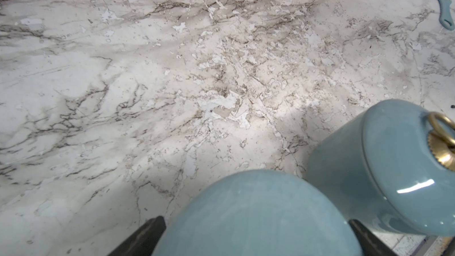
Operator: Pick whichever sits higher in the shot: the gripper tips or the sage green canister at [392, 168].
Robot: The sage green canister at [392, 168]
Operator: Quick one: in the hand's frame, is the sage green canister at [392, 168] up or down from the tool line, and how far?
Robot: 22 millimeters up
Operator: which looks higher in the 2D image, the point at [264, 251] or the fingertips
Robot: The fingertips
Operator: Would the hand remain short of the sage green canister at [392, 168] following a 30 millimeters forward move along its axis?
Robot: No
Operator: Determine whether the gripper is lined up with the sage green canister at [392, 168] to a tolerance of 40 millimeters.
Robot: No
